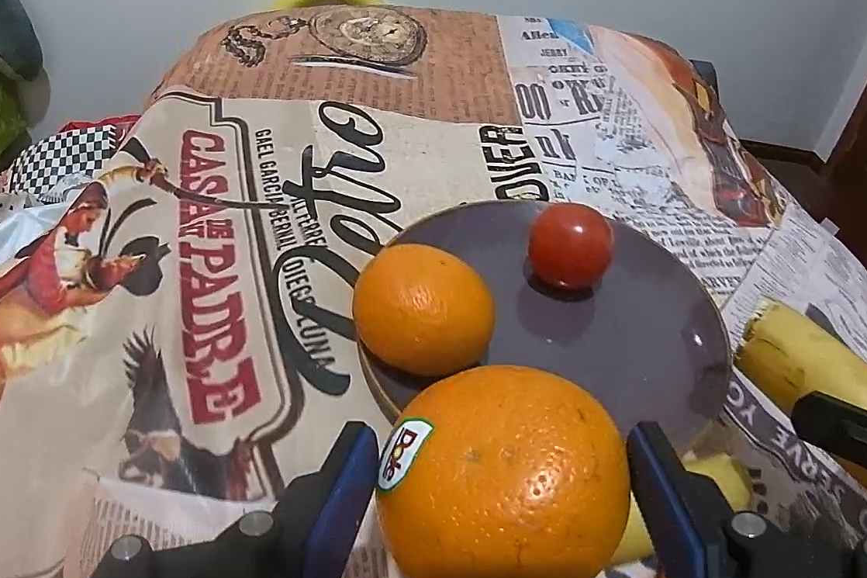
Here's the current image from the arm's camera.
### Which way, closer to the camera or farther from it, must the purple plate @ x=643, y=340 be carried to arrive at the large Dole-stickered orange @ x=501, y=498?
closer

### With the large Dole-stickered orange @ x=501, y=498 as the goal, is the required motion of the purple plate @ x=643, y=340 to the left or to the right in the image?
left

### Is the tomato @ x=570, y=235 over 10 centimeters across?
no

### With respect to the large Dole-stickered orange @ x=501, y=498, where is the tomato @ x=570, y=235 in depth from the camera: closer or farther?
farther

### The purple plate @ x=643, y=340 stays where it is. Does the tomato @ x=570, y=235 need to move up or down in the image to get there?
down

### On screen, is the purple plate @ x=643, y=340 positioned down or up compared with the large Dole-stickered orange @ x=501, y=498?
up

